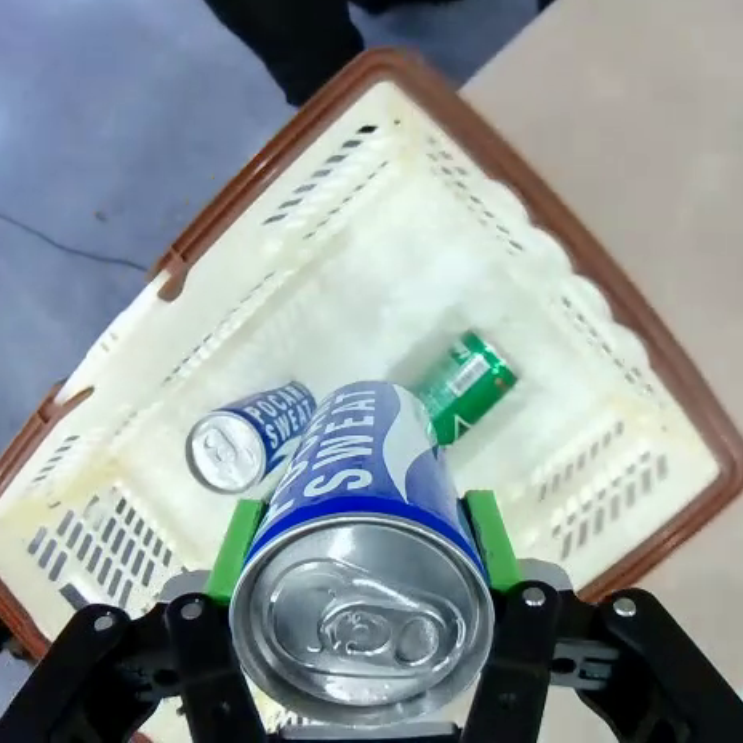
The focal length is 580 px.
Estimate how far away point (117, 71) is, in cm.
131.7
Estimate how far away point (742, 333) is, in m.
0.396
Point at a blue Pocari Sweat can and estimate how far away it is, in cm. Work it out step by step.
Pixel: (237, 442)
Edge pixels: (237, 403), (270, 470)
Size in pixels = √((270 - 237)² + (470 - 403)²) = 75 px
Actual size ≈ 4.4 cm
Distance from the camera = focal length × actual size / size in pixels = 580 × 4.4 / 75 = 34.0 cm
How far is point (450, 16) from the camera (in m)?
1.218
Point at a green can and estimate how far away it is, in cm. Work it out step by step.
Pixel: (461, 386)
Edge pixels: (435, 364), (484, 412)
Size in pixels = √((484 - 435)² + (412 - 364)²) = 69 px
Actual size ≈ 4.7 cm
Distance from the camera = focal length × actual size / size in pixels = 580 × 4.7 / 69 = 39.5 cm
